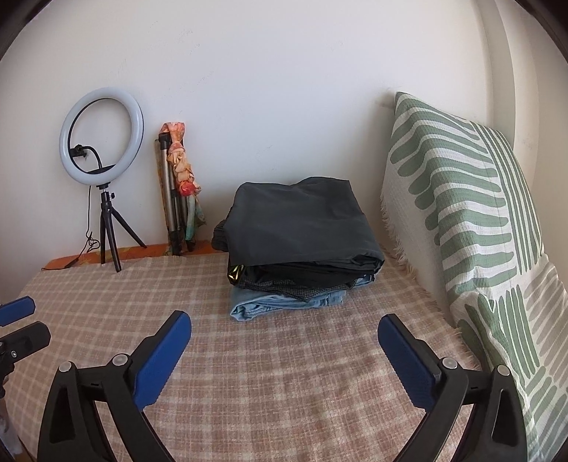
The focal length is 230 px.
Q: Distance of the surface at [119, 183] from camera < 30 centimeters? Answer in JSON.
A: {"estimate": false}
Q: What depth does the camera see the surface at [145, 316] at? Give it in centimeters. Answer in JSON.
A: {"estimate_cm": 34.4}
Q: Which lies at a shorter distance from the camera: the surface at [314, 106] or the surface at [320, 302]? Answer in JSON.
A: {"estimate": "surface at [320, 302]"}
Q: Between the surface at [320, 302] and the surface at [159, 412], what's the distance? Give it in centimeters. Answer in JSON.
A: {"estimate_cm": 31.6}
